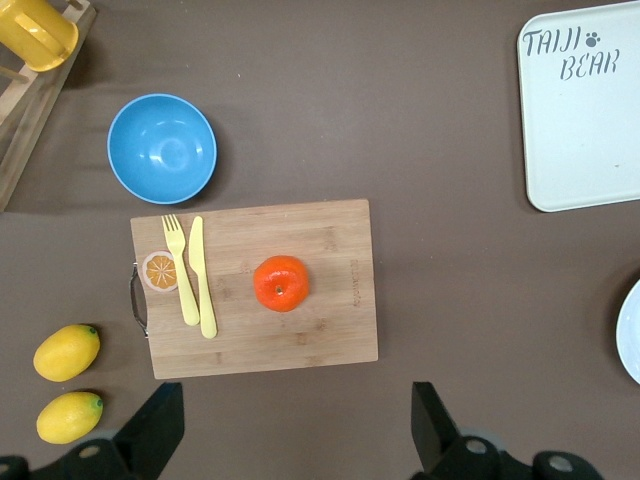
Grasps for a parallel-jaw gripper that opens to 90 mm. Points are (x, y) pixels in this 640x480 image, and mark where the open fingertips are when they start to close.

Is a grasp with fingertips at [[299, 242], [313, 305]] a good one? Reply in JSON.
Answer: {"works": false, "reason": "slips"}

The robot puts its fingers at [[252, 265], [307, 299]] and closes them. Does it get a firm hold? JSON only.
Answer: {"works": true}

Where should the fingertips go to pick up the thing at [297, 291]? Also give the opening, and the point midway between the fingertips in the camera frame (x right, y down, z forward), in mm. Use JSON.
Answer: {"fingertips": [[248, 272], [313, 291]], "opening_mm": 90, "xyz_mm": [-57, 51, 522]}

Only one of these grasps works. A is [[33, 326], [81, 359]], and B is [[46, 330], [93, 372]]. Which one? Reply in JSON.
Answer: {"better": "B", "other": "finger_hits_object"}

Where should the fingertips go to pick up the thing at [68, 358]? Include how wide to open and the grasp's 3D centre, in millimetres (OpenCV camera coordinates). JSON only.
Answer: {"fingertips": [[52, 325], [91, 374]], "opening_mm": 86, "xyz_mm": [-351, 148, 537]}

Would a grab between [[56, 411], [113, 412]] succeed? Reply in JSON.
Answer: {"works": false, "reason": "finger_hits_object"}

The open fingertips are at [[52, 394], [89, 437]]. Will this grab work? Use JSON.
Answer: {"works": true}

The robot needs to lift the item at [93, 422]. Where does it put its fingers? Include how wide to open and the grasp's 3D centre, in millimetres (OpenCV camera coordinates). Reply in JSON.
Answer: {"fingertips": [[50, 392], [97, 434]], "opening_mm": 89, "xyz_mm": [-355, 241, 547]}

